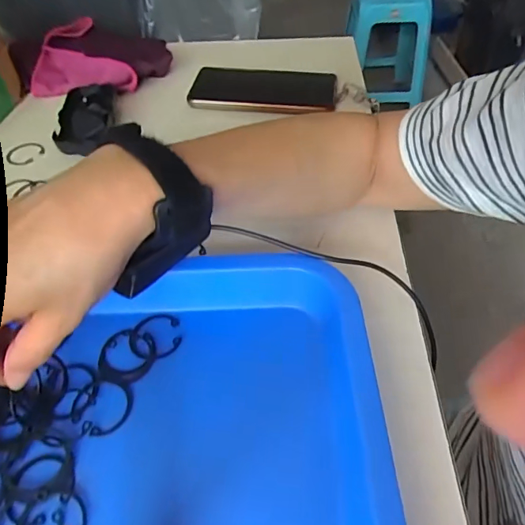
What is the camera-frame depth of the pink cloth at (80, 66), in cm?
55.6
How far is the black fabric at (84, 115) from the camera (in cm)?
47.2
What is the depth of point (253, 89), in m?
0.503
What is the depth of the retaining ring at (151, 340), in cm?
30.2
